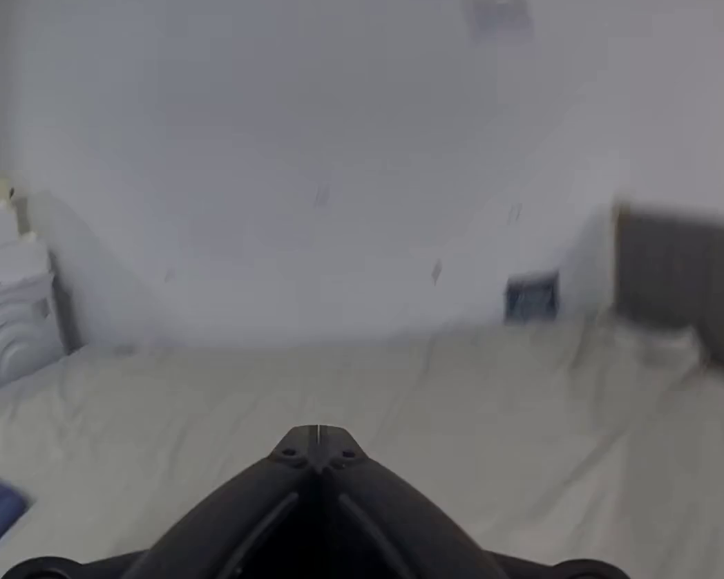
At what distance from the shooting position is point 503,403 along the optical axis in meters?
0.740

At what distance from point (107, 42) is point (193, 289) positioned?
114.1 centimetres

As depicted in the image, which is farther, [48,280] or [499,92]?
[48,280]

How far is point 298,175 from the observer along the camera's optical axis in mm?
1241

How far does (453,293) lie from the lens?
1264 millimetres

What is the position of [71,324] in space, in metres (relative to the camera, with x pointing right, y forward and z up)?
(-1.381, 1.531, -0.195)

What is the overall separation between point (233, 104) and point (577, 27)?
122.9 centimetres

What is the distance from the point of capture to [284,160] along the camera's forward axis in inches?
48.58

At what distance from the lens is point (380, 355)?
3.578ft

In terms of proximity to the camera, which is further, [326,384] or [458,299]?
[458,299]

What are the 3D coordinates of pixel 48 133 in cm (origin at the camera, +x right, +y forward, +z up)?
(-144.3, 132.1, 70.6)

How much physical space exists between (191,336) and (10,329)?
0.761 m

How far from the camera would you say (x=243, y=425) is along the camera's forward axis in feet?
2.533

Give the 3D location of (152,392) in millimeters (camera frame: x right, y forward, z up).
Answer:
(-562, 945, -290)

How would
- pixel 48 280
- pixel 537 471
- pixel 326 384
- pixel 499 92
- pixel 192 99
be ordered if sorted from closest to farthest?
pixel 537 471 < pixel 326 384 < pixel 499 92 < pixel 192 99 < pixel 48 280

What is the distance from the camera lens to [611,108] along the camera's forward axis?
105.2 centimetres

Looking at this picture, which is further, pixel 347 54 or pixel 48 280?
pixel 48 280

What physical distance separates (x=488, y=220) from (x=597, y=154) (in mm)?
445

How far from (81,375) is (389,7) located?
160.3cm

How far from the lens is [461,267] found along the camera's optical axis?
1.244m

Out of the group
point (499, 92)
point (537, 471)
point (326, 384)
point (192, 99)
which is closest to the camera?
point (537, 471)

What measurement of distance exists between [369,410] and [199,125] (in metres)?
1.114

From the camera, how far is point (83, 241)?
1422mm
